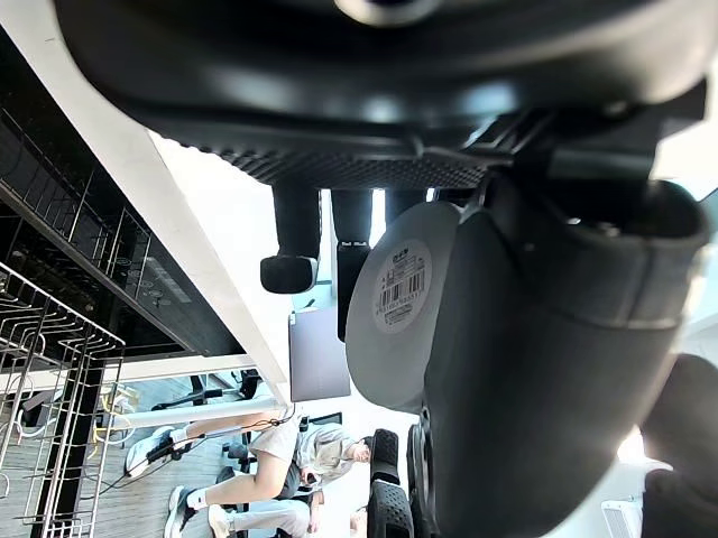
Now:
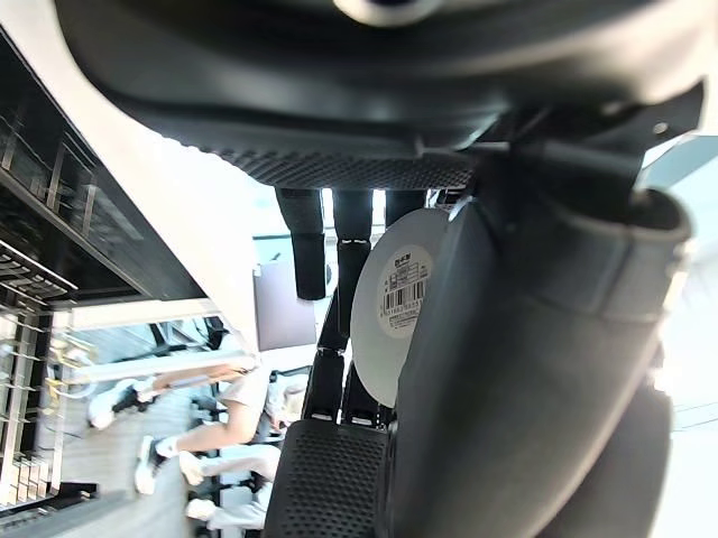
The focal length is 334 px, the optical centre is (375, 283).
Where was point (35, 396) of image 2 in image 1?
[78, 452]
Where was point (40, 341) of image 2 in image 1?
[88, 396]
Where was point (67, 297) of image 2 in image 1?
[116, 352]
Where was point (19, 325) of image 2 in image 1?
[70, 381]
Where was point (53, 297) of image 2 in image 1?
[102, 352]
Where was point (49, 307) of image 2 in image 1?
[99, 362]
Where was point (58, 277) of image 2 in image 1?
[108, 333]
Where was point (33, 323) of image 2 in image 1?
[82, 378]
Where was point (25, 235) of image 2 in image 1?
[83, 299]
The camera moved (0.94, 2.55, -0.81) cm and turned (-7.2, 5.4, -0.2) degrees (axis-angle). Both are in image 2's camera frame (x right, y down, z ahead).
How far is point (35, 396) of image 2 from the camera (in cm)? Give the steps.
Match in image 1: (78, 452)
Lens distortion: too large to triangulate
Depth by eye ≈ 50.5 cm
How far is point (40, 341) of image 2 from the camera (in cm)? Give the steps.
Match in image 1: (88, 396)
Lens distortion: small
With the camera's turn undone = (88, 396) rotated by (7.2, -5.4, 0.2) degrees = (40, 358)
Shift in y = 358 − 341 = 17 px
Pixels from centre = 358 − 283 = 75 px
Depth = (focal length × move down − pixels from centre × move ahead) / shift = (334 × 2.55 − 75 × (-0.81)) / 17 = (851.7 − (-60.75)) / 17 = 912.45 / 17 = 53.7 cm
